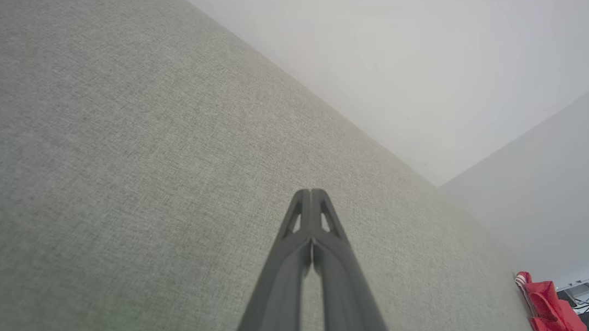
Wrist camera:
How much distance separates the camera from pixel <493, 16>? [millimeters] Pixel <493, 16> sits about 470mm away.
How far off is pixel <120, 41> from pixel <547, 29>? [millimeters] Somewhere around 719mm.
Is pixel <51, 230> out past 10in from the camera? nope
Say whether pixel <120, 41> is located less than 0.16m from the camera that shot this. nope
